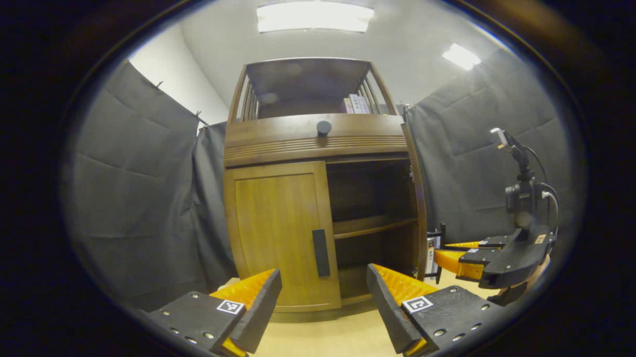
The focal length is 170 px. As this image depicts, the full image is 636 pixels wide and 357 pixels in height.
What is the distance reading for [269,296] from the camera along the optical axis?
0.093 m

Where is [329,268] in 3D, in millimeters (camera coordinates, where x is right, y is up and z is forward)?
(18, -165, 236)

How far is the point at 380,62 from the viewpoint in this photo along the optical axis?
0.639 metres

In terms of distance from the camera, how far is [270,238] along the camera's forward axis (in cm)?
23.5

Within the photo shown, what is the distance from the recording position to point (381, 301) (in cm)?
7.5

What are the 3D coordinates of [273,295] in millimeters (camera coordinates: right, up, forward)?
(-36, -107, 101)

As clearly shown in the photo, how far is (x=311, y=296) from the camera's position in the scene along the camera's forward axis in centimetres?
22.4

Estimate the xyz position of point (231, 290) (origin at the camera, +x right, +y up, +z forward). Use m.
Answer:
(-0.060, -0.088, 0.080)

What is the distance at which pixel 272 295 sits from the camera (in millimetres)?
99

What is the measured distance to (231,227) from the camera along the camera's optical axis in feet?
0.751

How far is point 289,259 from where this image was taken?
23.3cm

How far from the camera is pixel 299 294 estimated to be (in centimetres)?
22.3
